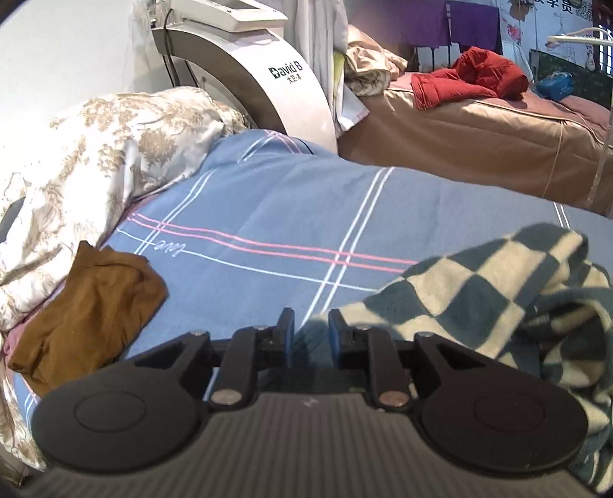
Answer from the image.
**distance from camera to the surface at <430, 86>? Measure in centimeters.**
~85.4 cm

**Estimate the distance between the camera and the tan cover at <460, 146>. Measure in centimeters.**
~88.1 cm

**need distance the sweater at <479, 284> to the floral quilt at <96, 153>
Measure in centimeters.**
~59.6 cm

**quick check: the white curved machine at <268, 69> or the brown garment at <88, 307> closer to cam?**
the brown garment

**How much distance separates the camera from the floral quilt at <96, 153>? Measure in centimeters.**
~39.0 cm

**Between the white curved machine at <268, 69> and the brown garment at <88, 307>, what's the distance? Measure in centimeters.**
~68.8 cm

